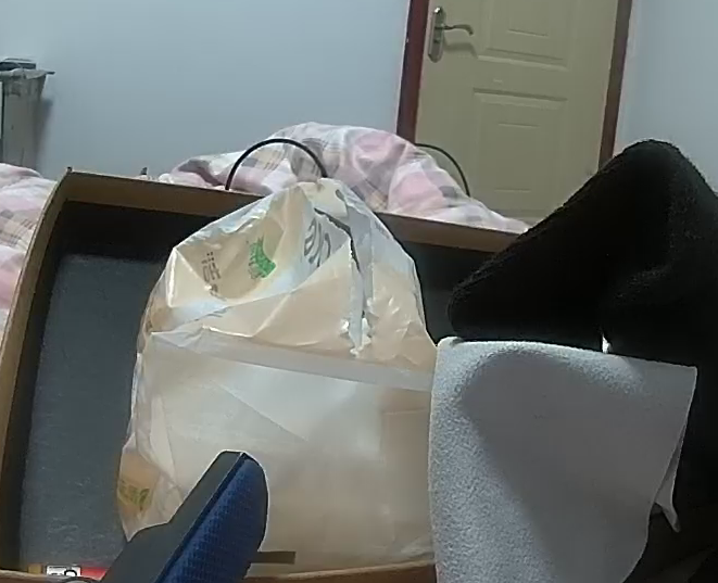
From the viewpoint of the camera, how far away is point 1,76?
1.383 metres

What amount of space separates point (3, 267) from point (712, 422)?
39.2cm

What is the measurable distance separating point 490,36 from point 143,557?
218.4cm

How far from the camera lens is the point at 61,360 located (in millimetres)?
197

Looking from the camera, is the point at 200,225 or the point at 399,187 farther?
the point at 399,187

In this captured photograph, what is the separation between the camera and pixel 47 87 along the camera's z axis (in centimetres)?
176.1

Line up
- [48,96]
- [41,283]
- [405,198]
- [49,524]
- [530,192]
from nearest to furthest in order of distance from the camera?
[49,524], [41,283], [405,198], [48,96], [530,192]

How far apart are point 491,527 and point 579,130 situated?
233.2 cm

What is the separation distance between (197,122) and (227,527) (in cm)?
195.1

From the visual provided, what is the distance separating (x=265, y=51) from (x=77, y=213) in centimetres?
179.0

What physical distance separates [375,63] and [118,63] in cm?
79.2

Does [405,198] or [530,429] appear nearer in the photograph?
[530,429]

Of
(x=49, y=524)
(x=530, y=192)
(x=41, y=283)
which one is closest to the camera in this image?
(x=49, y=524)

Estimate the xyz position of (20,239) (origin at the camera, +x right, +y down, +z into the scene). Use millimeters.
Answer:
(-235, -33, 416)

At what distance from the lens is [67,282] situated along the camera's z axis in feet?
0.776

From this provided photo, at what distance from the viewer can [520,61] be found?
209.2 cm

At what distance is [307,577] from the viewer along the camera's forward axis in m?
0.112

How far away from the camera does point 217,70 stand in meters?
1.885

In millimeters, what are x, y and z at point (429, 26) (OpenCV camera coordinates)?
(199, -836, 1989)

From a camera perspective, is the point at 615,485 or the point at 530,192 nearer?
the point at 615,485

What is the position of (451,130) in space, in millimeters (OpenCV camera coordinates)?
(291, -523, 2116)

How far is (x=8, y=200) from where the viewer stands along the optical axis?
1.598ft

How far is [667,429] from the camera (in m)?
0.105
